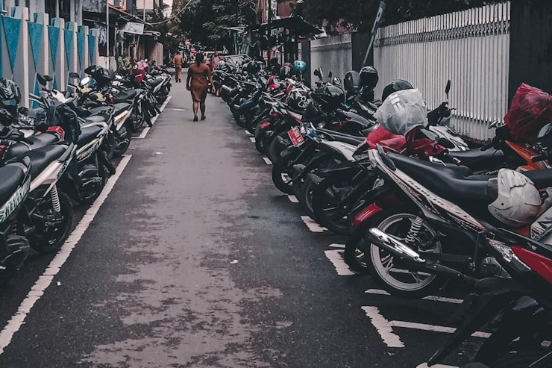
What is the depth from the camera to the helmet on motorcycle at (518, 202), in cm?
418.0
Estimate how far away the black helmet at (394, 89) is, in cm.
939.8
